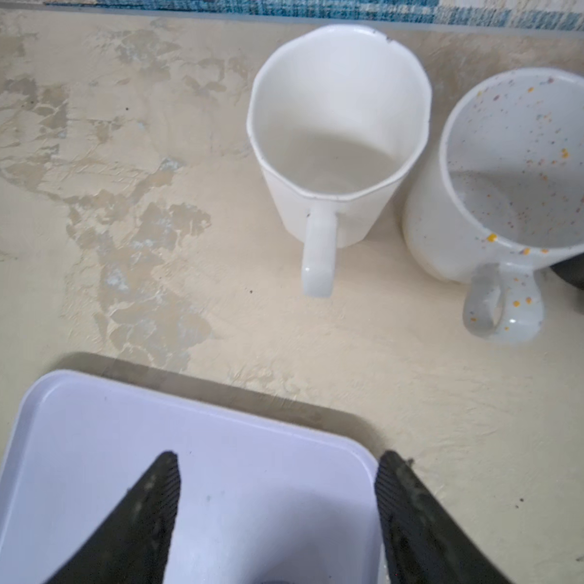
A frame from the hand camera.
<question>End effector frame, image vertical: up or down toward the speckled mug at x=528, y=189?</question>
<answer>Up.</answer>
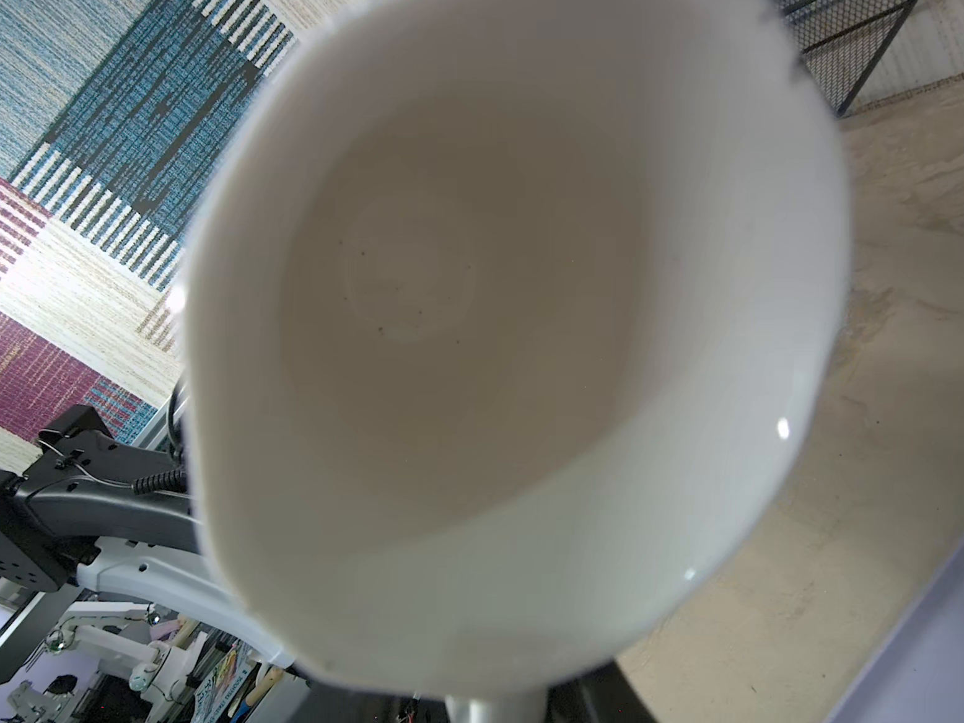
<question>End effector frame, image vertical: up or down toward the lilac tray at x=950, y=683?</question>
<answer>Down.</answer>
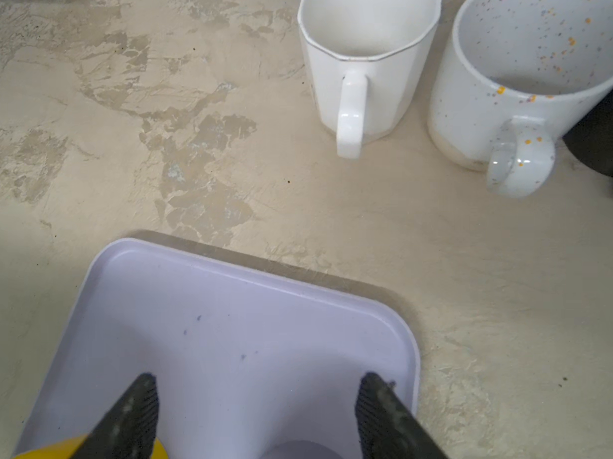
<question>End effector frame, image vertical: up or down toward the speckled mug at x=543, y=46?</question>
<answer>Up.</answer>
